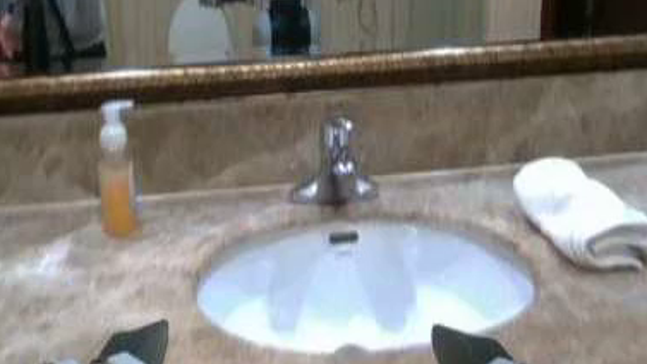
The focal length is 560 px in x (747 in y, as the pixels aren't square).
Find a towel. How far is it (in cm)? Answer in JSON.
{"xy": [603, 234], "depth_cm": 68.8}
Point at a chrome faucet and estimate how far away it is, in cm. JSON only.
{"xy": [340, 186], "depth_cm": 90.9}
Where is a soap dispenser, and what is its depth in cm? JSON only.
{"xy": [115, 165], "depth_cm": 85.5}
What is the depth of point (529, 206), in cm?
80.0
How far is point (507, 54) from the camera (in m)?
0.980
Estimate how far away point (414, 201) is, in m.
0.922
